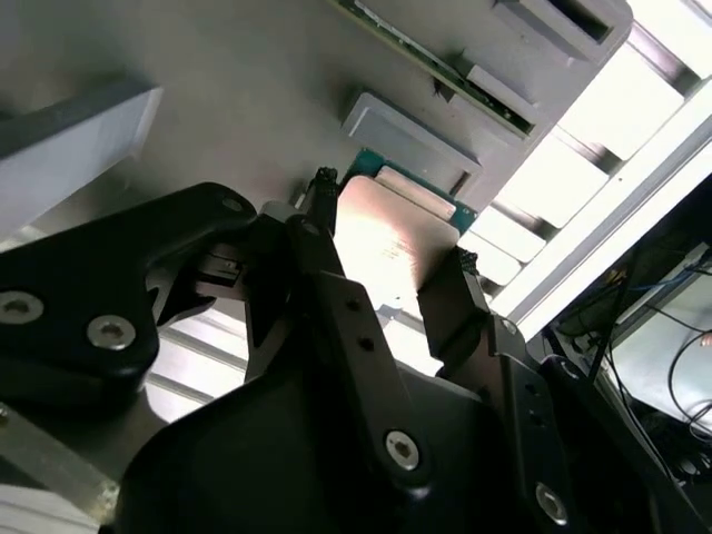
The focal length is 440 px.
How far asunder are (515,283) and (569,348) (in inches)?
45.13

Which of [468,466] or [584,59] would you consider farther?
[584,59]

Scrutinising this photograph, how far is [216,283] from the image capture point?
103 millimetres

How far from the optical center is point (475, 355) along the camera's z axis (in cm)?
11.2

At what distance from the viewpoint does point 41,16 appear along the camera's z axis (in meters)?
0.16

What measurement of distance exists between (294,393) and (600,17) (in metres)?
0.15

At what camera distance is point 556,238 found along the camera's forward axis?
0.702 ft

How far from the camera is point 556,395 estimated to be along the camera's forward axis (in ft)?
0.34

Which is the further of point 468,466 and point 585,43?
point 585,43

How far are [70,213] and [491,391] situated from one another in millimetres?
201

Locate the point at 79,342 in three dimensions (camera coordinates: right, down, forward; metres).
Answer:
(-0.038, 0.011, 0.060)

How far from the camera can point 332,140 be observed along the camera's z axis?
18.3 centimetres

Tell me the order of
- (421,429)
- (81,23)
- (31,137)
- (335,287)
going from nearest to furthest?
(421,429) → (335,287) → (31,137) → (81,23)

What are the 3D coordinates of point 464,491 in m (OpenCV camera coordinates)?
(0.017, 0.035, 0.068)

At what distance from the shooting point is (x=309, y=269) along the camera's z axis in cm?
9.4

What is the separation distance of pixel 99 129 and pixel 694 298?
1.34 m

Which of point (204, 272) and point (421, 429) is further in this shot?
point (204, 272)

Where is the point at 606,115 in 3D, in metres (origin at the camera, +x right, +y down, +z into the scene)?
(0.105, -0.063, 0.182)

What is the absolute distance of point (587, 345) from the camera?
1.24m

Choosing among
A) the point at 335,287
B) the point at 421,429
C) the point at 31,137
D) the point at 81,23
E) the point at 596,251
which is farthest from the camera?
the point at 596,251

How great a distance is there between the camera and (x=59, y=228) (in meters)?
0.21

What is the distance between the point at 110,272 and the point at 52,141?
6.9 cm
